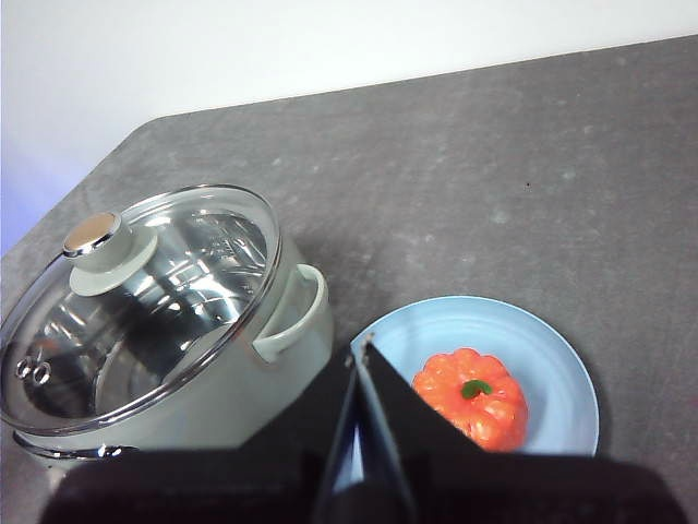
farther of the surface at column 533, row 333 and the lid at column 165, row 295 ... lid at column 165, row 295
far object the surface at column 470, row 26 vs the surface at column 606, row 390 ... surface at column 470, row 26
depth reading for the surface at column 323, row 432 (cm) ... 8.4
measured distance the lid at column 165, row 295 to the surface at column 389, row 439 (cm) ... 42.0
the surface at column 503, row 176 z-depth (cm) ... 55.0
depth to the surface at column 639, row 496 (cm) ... 5.3
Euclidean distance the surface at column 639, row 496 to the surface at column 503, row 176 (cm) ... 52.8
